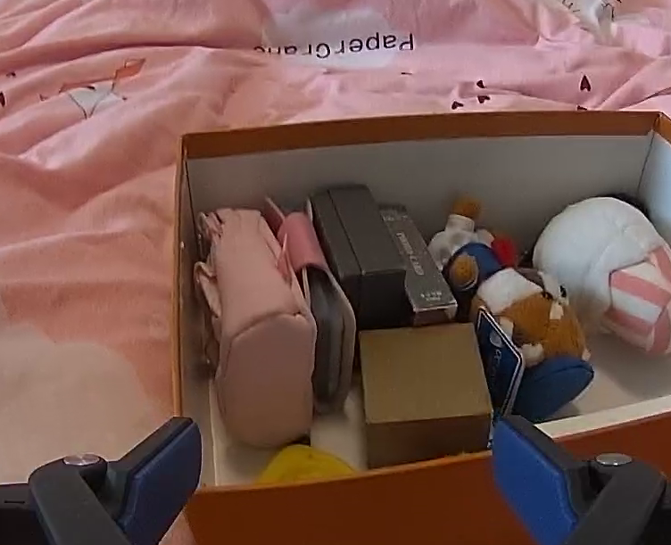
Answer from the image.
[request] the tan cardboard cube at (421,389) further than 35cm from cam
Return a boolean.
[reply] False
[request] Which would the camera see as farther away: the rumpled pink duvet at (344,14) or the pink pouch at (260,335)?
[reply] The rumpled pink duvet
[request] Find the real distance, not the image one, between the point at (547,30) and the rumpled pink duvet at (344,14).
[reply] 20cm
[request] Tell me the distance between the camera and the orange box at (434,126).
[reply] 33cm
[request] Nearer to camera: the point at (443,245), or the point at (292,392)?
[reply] The point at (292,392)
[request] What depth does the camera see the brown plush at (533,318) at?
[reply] 29cm
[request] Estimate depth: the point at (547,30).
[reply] 59cm
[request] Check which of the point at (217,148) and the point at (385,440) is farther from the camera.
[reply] The point at (217,148)
